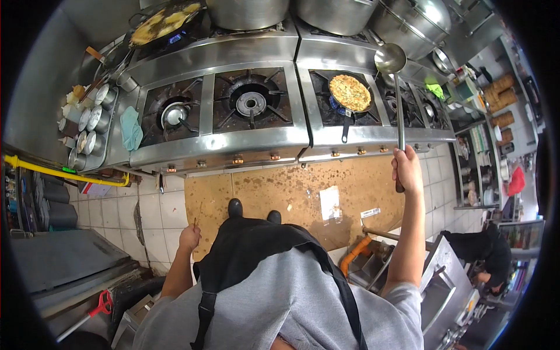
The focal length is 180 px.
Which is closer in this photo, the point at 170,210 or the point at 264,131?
the point at 264,131

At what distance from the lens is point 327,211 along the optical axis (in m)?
1.353

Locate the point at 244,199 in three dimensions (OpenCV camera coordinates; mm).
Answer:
(-236, 185, 1315)

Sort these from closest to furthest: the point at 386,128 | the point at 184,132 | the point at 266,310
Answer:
the point at 266,310
the point at 184,132
the point at 386,128

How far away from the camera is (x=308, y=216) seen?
1.334 metres

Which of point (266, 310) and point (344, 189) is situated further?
point (344, 189)

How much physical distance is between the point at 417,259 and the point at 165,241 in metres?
1.624

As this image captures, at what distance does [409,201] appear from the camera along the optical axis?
31.4 centimetres

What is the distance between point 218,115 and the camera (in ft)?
2.090

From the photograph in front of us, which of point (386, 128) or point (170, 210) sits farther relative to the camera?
point (170, 210)

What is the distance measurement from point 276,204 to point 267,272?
1089 mm

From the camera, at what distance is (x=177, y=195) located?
130.0 centimetres

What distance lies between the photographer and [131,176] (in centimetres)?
120.3

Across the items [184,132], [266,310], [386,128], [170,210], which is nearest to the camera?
[266,310]

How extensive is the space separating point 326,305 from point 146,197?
1616 millimetres

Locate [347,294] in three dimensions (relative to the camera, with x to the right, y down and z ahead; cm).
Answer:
(10.3, 17.6, 20.3)

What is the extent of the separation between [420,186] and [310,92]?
22.06 inches

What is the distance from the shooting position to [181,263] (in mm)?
427

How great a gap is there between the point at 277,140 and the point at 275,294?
53.2 centimetres

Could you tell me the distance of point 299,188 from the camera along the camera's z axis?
4.449ft

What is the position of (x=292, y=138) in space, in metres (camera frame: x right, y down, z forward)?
(0.058, -0.131, 0.649)

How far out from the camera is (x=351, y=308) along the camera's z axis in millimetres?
173

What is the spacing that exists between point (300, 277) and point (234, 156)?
645 millimetres
